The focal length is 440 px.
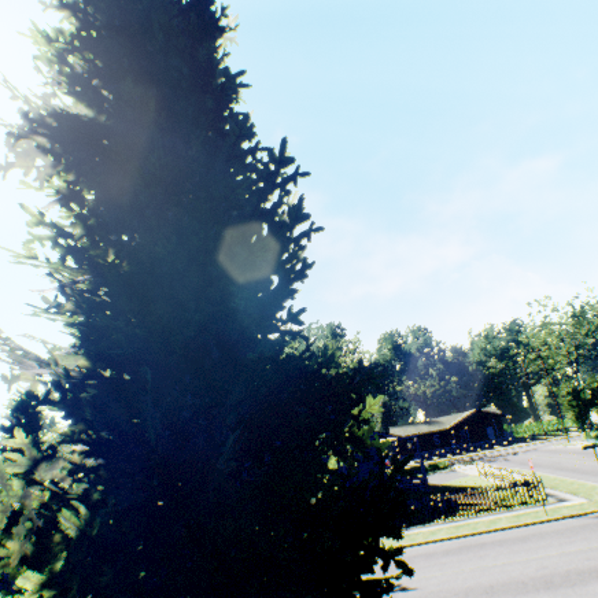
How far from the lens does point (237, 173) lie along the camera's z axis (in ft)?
27.1

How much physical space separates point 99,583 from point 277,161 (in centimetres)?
672

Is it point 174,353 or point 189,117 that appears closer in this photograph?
point 174,353

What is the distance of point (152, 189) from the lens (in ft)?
21.3

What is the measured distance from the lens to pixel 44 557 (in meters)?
6.32

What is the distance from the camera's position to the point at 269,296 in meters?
8.74

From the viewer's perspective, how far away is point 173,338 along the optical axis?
671 cm

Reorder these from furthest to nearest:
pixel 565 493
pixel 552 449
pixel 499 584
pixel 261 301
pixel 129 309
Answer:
1. pixel 552 449
2. pixel 565 493
3. pixel 499 584
4. pixel 261 301
5. pixel 129 309

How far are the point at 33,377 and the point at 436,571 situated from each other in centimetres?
1325

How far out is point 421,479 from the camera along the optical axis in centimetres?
3382

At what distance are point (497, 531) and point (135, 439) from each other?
54.9 ft

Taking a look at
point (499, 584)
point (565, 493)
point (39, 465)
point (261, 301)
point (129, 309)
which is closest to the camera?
point (39, 465)

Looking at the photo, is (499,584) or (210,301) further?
(499,584)

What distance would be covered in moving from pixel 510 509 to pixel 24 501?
21.1 metres

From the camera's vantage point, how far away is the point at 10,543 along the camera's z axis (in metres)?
5.60

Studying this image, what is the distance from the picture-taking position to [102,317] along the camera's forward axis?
20.1 feet

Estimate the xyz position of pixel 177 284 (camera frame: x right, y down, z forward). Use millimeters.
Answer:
(-1718, -202, 6430)

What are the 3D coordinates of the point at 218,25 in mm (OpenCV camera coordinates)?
(-1739, -6018, 9963)

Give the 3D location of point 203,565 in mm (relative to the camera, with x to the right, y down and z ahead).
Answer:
(-1069, 3020, 4995)

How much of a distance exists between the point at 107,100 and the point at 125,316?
4.78 m

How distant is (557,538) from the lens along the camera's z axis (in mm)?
14549

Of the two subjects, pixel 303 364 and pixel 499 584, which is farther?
pixel 499 584

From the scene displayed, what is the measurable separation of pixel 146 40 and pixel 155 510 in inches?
297
